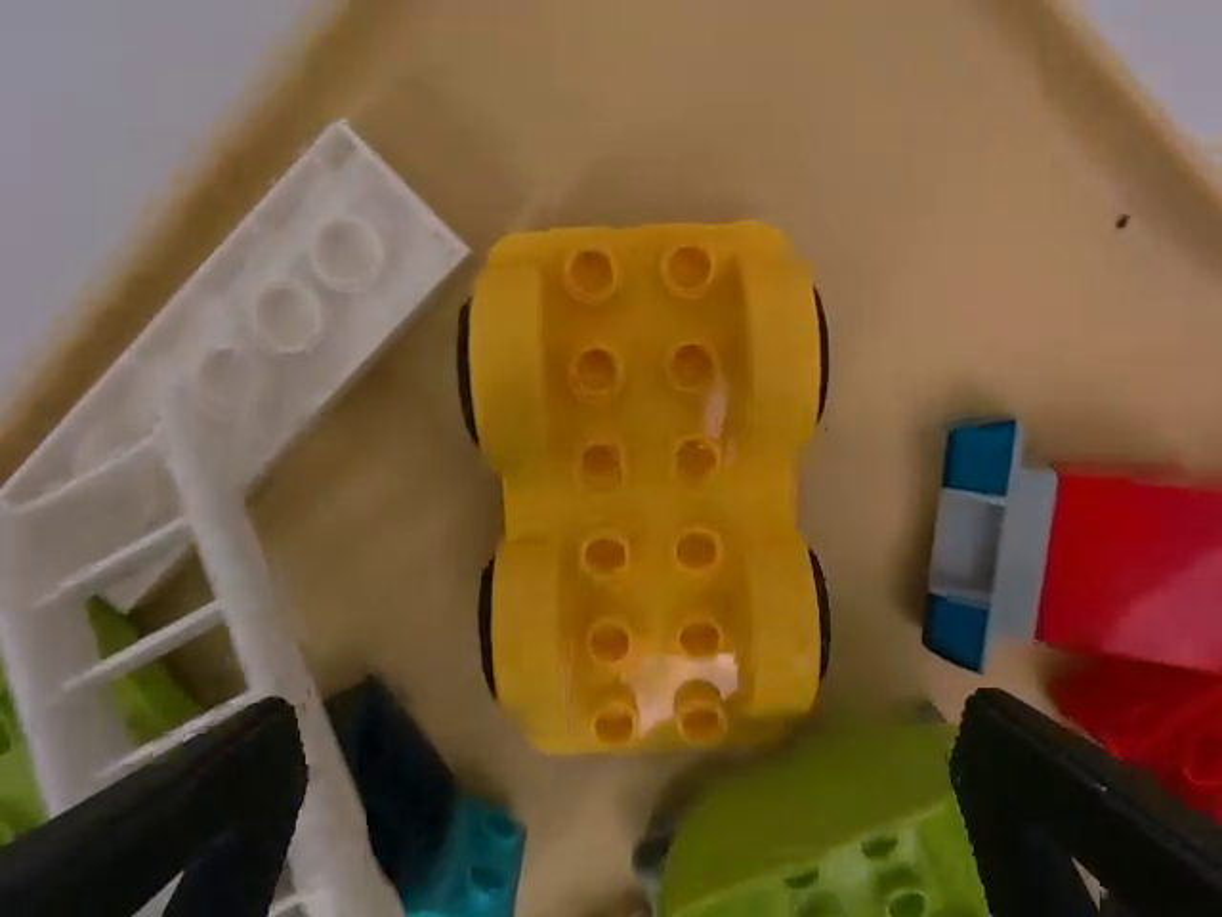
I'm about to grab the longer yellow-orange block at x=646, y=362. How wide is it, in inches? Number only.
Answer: 2.0
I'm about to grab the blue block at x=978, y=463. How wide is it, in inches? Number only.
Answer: 0.5
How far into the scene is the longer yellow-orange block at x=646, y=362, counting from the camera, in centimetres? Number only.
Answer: 12.5
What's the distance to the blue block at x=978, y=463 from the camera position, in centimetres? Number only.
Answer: 14.4
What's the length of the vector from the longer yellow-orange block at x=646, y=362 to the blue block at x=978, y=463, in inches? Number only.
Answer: 2.7
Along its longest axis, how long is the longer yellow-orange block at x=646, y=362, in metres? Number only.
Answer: 0.089
